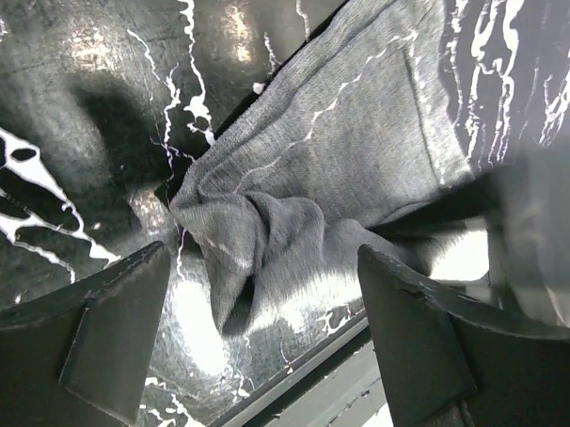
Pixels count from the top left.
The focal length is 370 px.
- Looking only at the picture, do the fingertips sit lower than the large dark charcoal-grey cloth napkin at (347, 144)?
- yes
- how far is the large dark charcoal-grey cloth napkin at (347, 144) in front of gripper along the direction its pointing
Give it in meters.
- about 0.085 metres
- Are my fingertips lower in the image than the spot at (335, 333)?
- no
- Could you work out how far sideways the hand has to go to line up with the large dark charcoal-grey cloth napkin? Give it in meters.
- right by 0.047 metres
